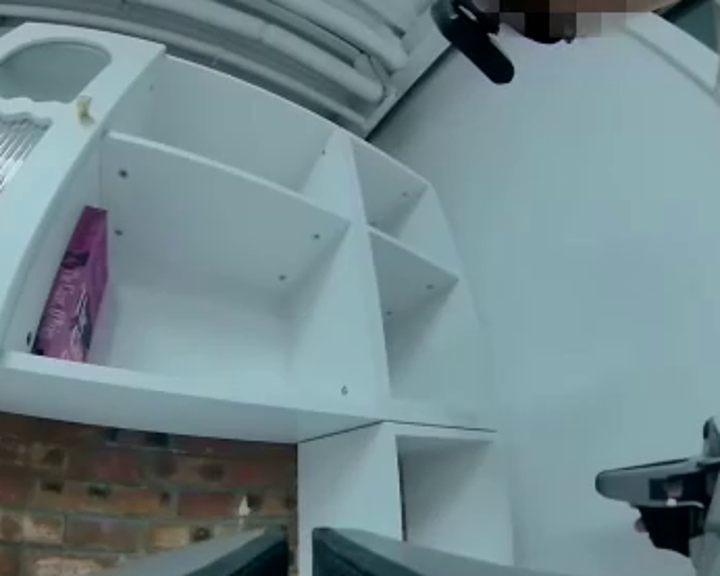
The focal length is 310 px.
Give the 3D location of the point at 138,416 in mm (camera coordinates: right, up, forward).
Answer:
(-275, -151, 306)

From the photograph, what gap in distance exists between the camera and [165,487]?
1.313ft

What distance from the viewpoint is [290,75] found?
1.179m

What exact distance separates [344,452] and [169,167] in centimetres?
48.7

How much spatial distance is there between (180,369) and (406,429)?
0.388 meters

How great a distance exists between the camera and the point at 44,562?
0.674 feet

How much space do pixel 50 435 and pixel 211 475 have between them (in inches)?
11.79

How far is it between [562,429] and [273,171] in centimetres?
89.9

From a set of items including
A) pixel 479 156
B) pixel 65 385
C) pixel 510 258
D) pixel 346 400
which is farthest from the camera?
pixel 479 156

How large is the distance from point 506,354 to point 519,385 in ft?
0.288

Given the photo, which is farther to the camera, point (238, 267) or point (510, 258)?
point (510, 258)

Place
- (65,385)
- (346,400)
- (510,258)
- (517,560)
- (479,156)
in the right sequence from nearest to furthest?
(65,385) < (346,400) < (517,560) < (510,258) < (479,156)

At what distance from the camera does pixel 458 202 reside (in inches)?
42.35

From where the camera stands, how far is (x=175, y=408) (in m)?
0.277

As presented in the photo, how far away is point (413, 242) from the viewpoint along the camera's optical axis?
0.874 meters

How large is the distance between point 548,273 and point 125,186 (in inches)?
34.93

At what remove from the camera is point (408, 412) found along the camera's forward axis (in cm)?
40.9

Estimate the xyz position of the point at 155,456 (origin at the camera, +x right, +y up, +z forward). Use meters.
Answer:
(-0.355, -0.284, 0.418)

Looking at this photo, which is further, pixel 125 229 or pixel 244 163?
pixel 244 163

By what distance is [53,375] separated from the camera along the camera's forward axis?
0.580 feet

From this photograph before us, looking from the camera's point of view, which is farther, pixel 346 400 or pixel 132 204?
pixel 132 204

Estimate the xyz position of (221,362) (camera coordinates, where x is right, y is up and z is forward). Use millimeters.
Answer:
(-252, -131, 525)

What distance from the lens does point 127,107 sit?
41.7cm
